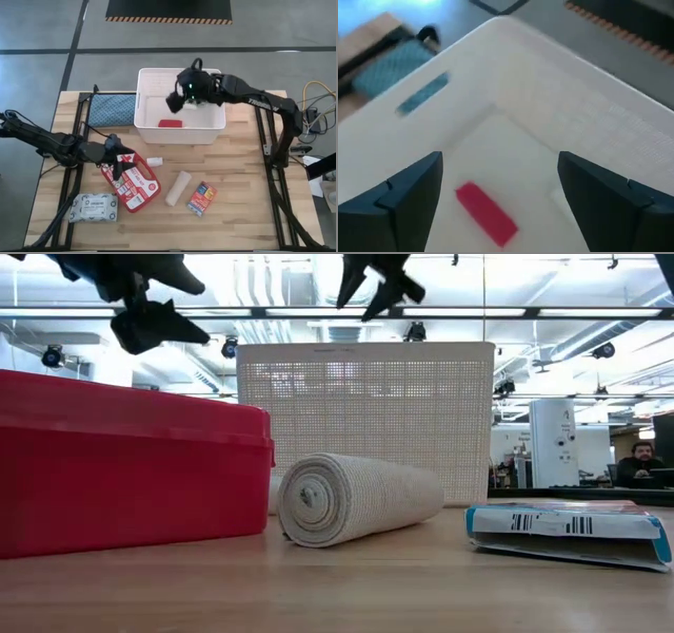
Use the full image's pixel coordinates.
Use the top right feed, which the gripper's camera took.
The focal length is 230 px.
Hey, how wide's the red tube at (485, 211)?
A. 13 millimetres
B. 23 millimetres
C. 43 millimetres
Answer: C
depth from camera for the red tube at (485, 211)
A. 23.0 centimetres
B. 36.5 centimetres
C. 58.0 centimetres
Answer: B
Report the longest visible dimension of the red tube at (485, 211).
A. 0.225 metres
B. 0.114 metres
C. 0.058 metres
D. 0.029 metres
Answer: B
